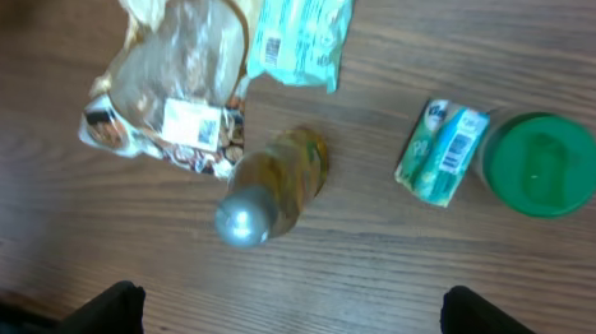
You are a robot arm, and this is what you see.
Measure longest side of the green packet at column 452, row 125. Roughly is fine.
7 centimeters

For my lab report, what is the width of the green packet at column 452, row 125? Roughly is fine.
5 centimeters

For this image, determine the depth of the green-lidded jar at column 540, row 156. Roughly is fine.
25 centimeters

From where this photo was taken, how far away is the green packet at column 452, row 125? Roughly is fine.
29 centimeters

